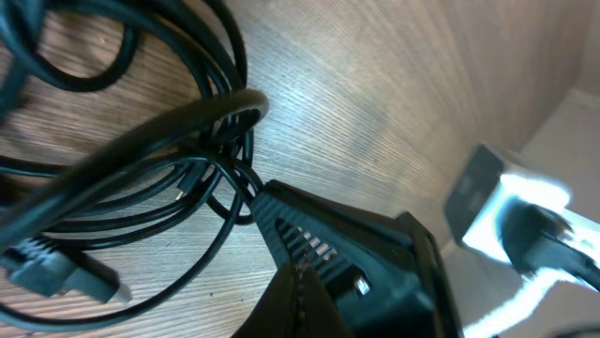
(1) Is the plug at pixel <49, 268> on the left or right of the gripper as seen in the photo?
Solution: Left!
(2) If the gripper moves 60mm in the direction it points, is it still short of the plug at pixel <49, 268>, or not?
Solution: no
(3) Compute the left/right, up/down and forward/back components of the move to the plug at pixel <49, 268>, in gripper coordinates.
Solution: Left by 114mm, then down by 29mm, then forward by 33mm
